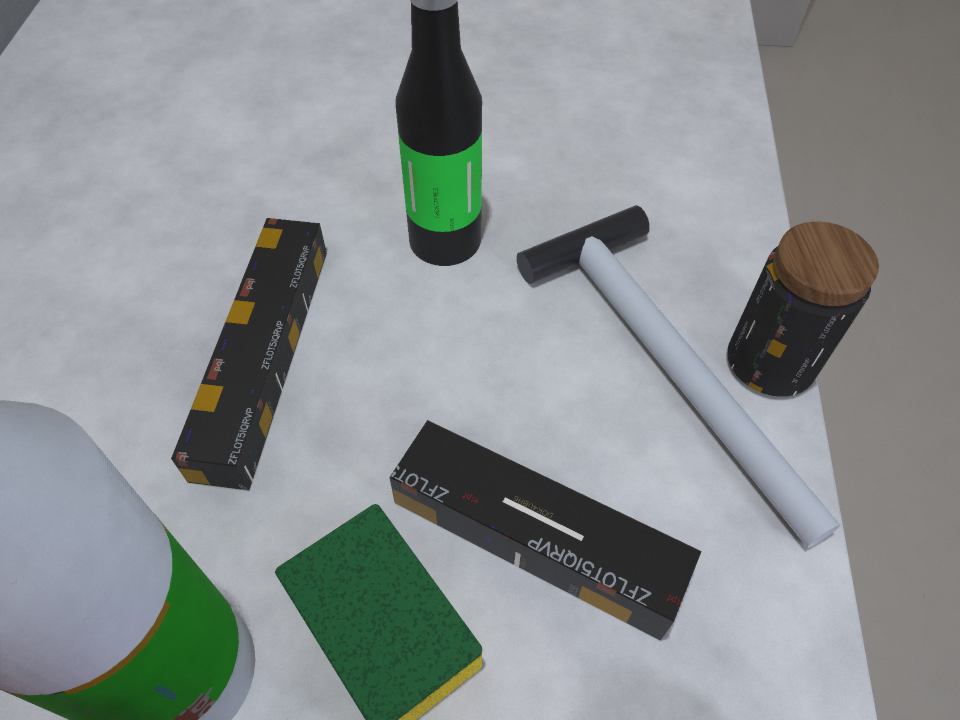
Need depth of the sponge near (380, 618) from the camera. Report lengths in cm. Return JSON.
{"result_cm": 44.3}

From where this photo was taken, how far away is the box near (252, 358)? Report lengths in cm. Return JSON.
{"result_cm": 54.4}

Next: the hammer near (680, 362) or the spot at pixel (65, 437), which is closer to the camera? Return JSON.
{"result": "spot at pixel (65, 437)"}

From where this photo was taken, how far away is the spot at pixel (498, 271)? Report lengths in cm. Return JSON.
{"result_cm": 63.7}

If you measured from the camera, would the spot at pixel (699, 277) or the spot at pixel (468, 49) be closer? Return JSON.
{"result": "spot at pixel (699, 277)"}

